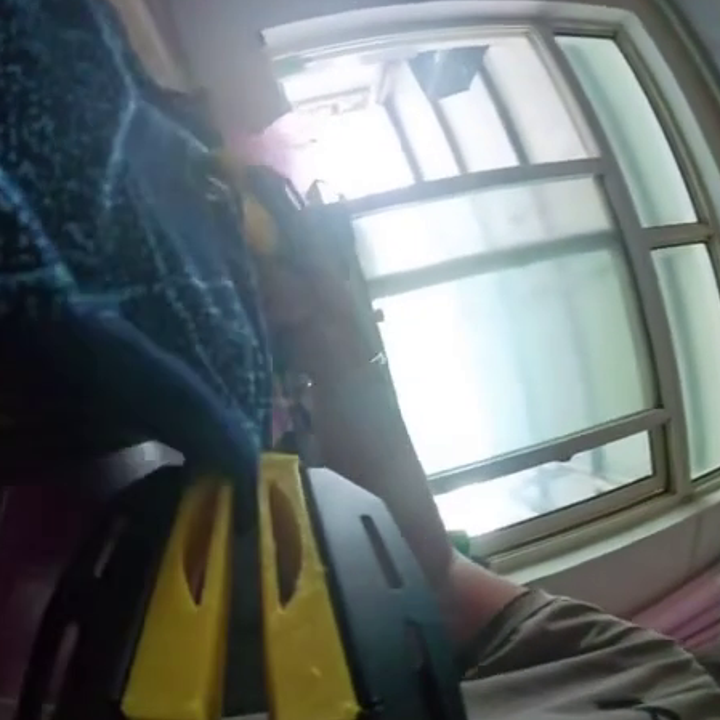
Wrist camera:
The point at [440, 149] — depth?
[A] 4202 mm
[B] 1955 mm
B
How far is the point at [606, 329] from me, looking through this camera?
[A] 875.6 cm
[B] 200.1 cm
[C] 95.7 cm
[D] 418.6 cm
B
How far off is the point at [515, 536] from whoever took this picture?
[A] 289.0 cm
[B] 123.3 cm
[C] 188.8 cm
C
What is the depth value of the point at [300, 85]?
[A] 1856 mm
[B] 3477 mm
A
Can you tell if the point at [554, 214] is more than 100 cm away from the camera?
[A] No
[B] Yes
B
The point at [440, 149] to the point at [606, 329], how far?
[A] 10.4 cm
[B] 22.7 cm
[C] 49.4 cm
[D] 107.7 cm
D
